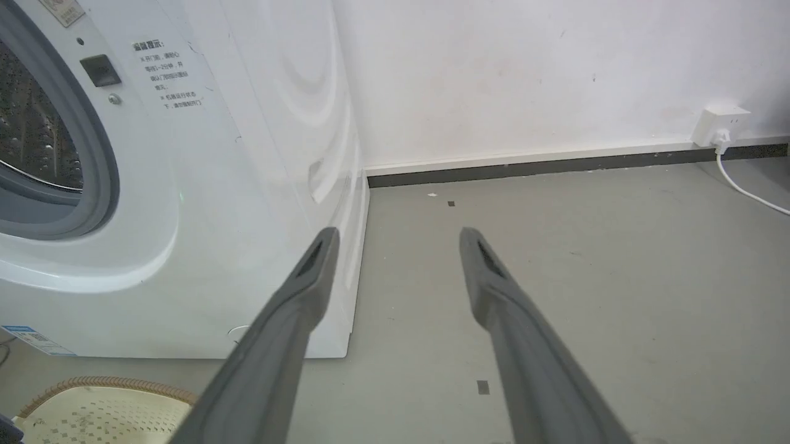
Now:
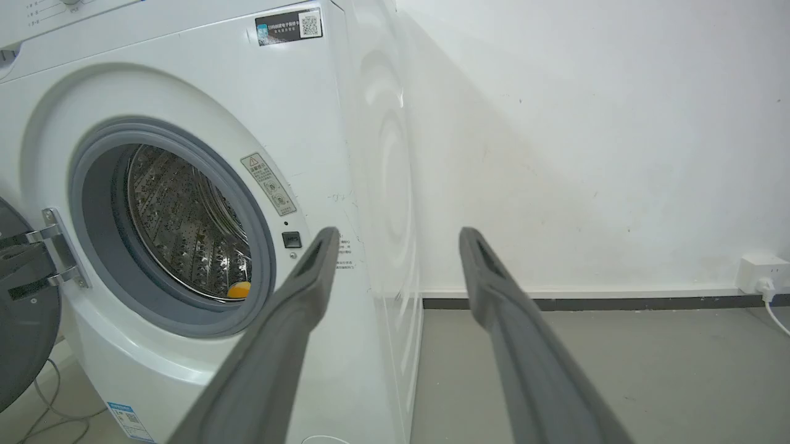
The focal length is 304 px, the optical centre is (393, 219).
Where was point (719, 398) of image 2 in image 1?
[661, 248]
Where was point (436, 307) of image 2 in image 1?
[385, 184]
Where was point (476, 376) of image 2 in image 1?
[424, 248]
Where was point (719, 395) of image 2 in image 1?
[661, 246]
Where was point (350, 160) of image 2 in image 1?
out of view
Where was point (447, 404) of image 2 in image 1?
[394, 278]
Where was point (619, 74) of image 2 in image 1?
out of view
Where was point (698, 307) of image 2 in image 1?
[650, 164]
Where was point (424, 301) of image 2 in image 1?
[370, 179]
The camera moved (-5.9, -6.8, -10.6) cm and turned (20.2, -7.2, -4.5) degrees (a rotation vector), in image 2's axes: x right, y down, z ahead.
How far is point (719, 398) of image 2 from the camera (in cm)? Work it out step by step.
In image 1: (661, 248)
Lens distortion: too large to triangulate
Depth ≈ 58.0 cm
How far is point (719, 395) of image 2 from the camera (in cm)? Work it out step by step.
In image 1: (661, 246)
Lens distortion: too large to triangulate
Depth ≈ 58.5 cm
